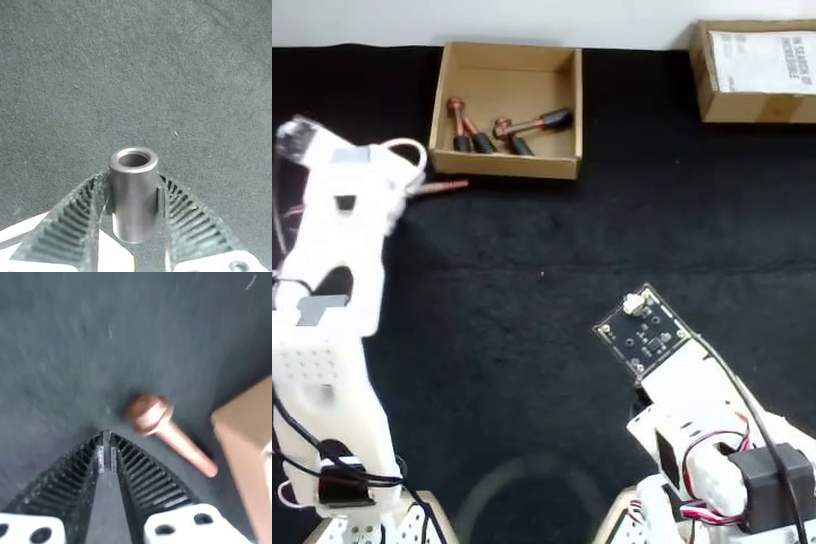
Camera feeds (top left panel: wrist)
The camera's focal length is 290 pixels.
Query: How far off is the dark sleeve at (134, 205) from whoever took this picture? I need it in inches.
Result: It's 4.7in away.
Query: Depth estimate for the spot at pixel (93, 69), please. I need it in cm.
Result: Roughly 23.9cm from the viewpoint.
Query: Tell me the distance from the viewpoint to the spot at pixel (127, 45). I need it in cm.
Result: 24.3cm or so.
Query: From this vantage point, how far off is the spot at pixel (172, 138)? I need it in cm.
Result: It's roughly 25.0cm from the lens.
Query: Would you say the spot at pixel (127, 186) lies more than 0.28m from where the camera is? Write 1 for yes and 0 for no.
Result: 0
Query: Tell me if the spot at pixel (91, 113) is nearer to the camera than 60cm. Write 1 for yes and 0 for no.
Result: 1
